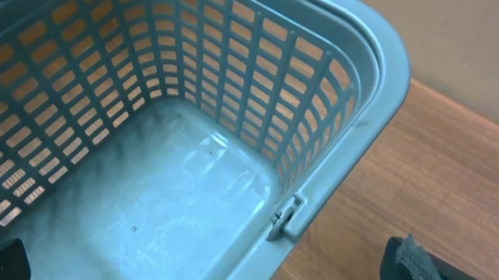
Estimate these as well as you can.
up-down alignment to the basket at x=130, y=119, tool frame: down by 13 cm
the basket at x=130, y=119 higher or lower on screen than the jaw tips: higher
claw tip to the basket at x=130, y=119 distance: 42 cm
